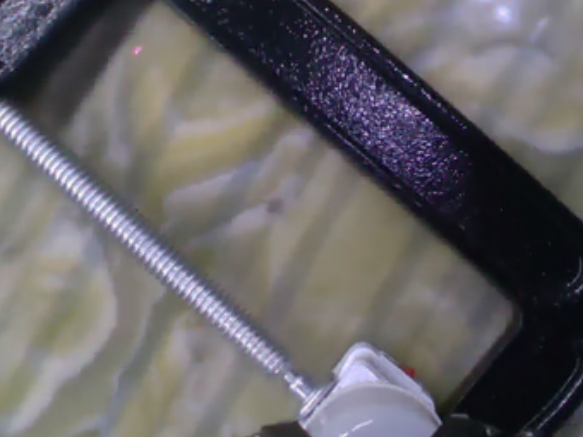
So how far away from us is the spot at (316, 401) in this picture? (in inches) 12.0 in, roughly.
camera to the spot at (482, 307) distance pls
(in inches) Around 12.5 in.
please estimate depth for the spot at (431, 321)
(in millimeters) Estimated at 322 mm.
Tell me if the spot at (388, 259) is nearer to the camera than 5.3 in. no
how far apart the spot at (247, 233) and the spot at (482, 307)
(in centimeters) I get 10.4 cm.
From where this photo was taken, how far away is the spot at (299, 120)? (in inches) Looks like 13.0 in.
